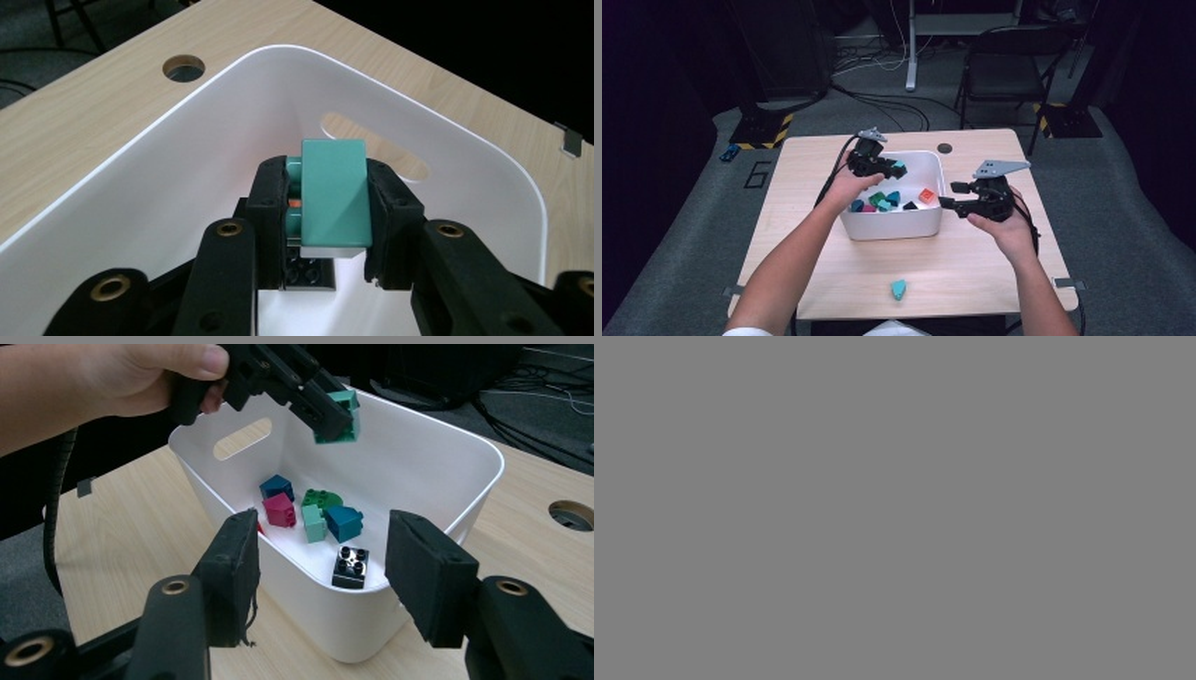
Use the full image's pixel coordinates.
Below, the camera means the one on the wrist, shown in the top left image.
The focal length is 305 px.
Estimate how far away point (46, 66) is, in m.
1.150
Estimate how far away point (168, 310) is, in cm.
6.2
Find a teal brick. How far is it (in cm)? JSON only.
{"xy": [334, 196], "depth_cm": 9.4}
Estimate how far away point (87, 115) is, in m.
0.314
